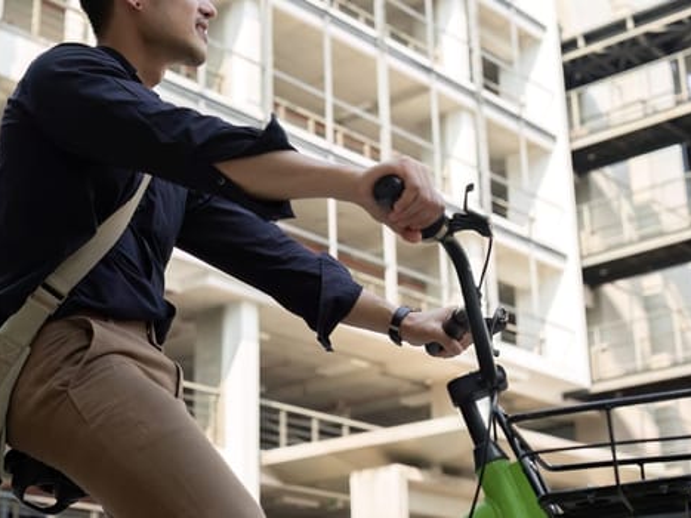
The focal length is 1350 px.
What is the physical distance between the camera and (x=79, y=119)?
1.76m

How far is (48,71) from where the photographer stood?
1.81 m

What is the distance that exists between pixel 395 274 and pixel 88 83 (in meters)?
21.2

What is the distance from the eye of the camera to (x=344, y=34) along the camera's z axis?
23.3 m

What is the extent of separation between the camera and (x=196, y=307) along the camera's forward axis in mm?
20229

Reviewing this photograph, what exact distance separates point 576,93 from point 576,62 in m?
0.82

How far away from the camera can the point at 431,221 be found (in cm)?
161

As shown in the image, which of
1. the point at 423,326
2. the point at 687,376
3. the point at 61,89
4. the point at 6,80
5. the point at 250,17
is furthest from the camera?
the point at 687,376

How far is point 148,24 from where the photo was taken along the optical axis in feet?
6.82

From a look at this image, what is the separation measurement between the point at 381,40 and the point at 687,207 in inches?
300

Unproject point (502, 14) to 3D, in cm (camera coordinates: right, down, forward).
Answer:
(325, -507, 2806)

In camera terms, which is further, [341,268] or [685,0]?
[685,0]

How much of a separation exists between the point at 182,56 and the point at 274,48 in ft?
72.3

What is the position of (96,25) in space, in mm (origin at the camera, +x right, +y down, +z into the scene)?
(-389, -364, 2095)

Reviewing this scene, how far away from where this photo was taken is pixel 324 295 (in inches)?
88.2

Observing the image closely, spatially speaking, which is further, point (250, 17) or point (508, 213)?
point (508, 213)

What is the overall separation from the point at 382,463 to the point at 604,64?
1258cm

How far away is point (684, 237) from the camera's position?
87.4 ft

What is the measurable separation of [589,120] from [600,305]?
13.2 ft

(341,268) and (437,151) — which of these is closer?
(341,268)

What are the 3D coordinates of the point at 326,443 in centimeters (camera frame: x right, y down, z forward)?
(-29, 278, 2032)

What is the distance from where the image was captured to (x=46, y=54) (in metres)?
1.87

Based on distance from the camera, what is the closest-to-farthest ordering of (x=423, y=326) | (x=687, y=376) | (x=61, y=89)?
(x=61, y=89) → (x=423, y=326) → (x=687, y=376)
